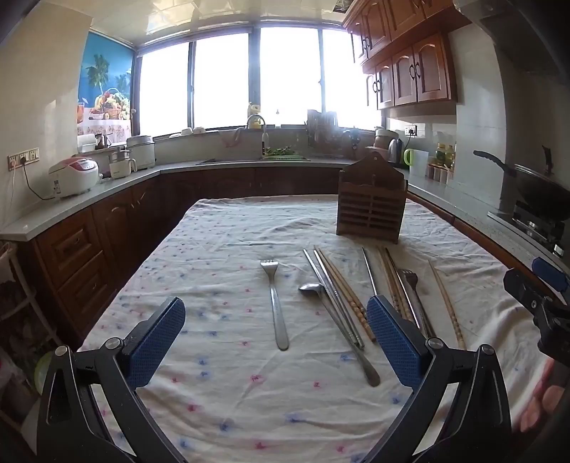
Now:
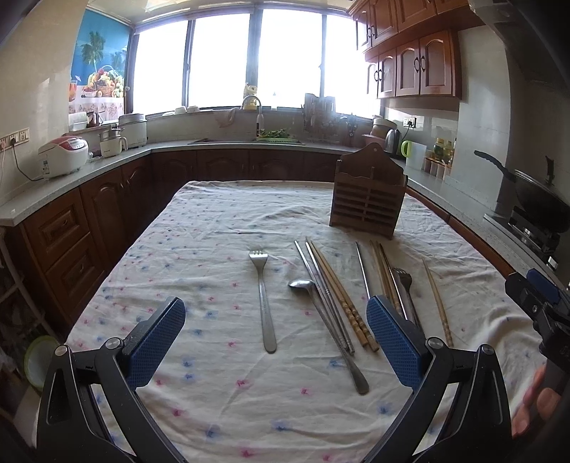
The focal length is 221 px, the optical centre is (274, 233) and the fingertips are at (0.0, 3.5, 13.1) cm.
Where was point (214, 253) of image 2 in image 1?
[226, 263]
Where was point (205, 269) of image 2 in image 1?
[219, 277]
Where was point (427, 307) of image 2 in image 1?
[434, 303]
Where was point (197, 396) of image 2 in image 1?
[211, 392]
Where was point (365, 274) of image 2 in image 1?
[372, 276]
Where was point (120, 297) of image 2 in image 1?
[136, 304]
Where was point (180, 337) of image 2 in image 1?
[194, 337]
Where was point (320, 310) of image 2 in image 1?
[330, 309]
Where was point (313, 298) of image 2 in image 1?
[323, 300]
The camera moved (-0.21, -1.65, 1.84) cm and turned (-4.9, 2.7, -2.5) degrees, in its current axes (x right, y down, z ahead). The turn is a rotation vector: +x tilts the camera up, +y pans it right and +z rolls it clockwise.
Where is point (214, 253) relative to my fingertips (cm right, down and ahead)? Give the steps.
Same point in image 1: (226, 263)
Lens distortion: small
With the camera's turn undone = (226, 263) rotated by (4.9, -2.7, 2.5) degrees = (215, 242)
Shift in y = 242 − 253 = -11 px
Pixels from centre = 242 − 233 = 9 px
Depth = (focal length × move down − pixels from centre × move ahead) ÷ shift = (221 × (-1.65) − 9 × 1.84) ÷ (-11) = (-364.65 − 16.56) ÷ (-11) = -381.21 ÷ (-11) = 34.7 cm
Right of the camera ≈ -9.7 cm
Down from the camera ≈ 3.2 cm
Offset = (right, down, depth) − fingertips = (-9.7, 3.2, 34.7) − (0.0, 3.5, 13.1) = (-9.7, -0.3, 21.6) cm
Between the fingers? no
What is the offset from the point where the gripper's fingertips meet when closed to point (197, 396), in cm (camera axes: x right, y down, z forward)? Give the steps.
Same point in image 1: (211, 392)
Lens distortion: too large to triangulate
Estimated depth ≈ 14.7 cm
Right of the camera ≈ -6.8 cm
Down from the camera ≈ 14.4 cm
Offset = (right, down, depth) − fingertips = (-6.8, 14.4, 14.7) − (0.0, 3.5, 13.1) = (-6.8, 10.9, 1.6) cm
Between the fingers? no
